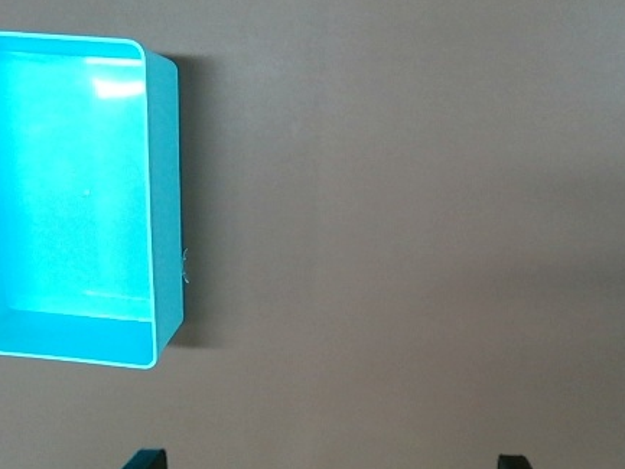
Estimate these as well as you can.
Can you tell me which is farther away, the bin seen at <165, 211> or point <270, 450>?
Point <270, 450>
